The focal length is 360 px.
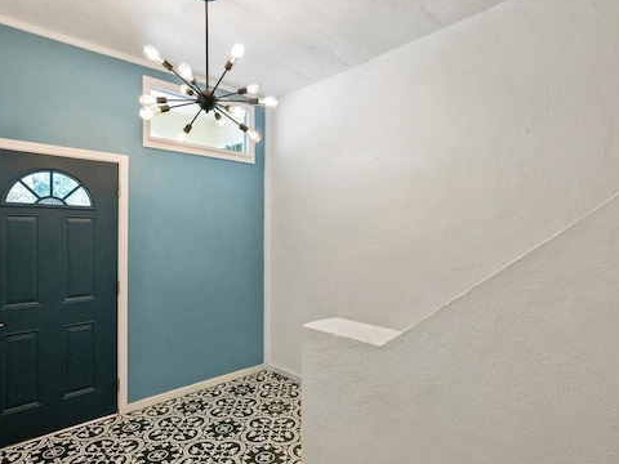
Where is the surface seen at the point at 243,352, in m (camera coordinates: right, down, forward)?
(-0.75, 1.35, 3.96)

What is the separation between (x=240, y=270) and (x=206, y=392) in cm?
128

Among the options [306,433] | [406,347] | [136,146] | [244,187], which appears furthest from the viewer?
[244,187]

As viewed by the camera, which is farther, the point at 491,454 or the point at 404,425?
the point at 404,425

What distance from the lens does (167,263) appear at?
3.36 m

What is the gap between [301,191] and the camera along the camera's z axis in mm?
3800

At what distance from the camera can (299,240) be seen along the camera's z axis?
3.83 metres

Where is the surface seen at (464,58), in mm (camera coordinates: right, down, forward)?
(1116, -1251, 2655)

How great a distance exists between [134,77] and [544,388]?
3.53m

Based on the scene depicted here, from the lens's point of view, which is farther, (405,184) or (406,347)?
(405,184)

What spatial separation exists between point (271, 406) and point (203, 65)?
3.19 m

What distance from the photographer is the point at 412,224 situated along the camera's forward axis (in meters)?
2.92

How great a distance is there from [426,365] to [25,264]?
112 inches

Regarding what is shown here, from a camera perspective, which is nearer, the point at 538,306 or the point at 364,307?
the point at 538,306

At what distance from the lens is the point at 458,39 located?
8.82 ft

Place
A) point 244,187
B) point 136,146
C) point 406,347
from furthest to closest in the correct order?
point 244,187 → point 136,146 → point 406,347

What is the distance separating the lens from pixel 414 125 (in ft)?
9.57

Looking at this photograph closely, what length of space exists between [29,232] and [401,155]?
2.94 m

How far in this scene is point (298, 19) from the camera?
263 cm

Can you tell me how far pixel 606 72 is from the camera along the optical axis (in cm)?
208

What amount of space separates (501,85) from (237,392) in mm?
3428

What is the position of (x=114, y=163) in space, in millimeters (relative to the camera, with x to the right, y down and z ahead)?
(-1679, -589, 3021)

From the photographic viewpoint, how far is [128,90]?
3.09 meters
